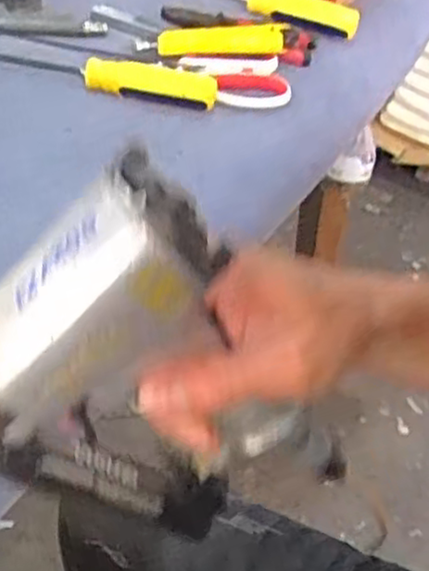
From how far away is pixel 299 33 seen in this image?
0.741 meters

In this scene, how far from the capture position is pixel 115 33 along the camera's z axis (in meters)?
0.716

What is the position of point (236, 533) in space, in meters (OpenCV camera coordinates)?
(0.020, 0.210, 0.573)

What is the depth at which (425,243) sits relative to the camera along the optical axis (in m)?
1.905

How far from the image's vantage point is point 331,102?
0.707 metres

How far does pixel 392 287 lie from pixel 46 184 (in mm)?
302

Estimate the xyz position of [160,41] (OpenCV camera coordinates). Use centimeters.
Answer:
(-5.3, -22.1, 69.0)

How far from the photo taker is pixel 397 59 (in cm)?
80.5

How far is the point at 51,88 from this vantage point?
62.7cm

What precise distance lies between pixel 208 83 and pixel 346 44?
0.190m

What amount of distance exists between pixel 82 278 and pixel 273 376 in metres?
0.091

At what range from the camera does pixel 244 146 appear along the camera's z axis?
0.623 meters

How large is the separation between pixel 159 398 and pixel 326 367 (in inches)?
2.77

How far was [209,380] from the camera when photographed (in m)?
0.265

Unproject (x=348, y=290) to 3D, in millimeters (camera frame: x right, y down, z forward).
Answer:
(57, 4, 317)

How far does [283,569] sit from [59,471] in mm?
332

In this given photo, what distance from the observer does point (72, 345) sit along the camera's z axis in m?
0.224
